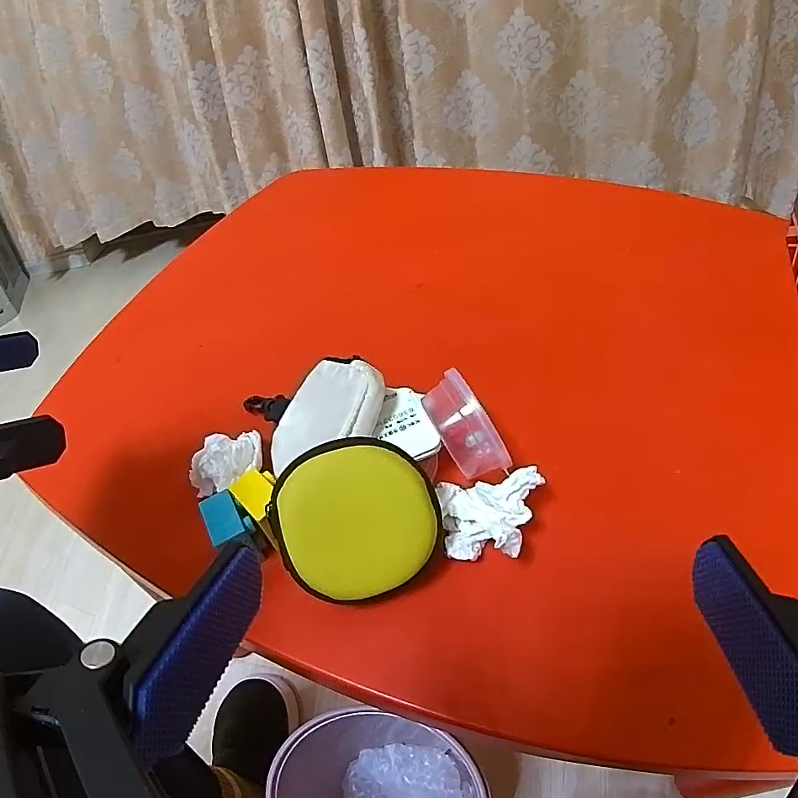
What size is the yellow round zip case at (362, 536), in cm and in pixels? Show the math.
Physical span ≈ 7.3 cm
Edge pixels: (324, 444), (386, 592)
Span in the image = √((386 - 324)² + (592 - 444)²) = 160 px
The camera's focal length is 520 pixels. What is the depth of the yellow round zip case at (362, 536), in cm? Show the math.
Distance from the camera = focal length · physical span / span in the image = 520 · 7.3 / 160 = 23.7 cm
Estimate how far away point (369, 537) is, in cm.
22.0
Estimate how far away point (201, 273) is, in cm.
46.7
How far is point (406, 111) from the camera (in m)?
1.123
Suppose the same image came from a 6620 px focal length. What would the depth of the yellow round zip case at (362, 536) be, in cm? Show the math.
Distance from the camera = focal length · physical span / span in the image = 6620 · 7.3 / 160 = 302.0 cm
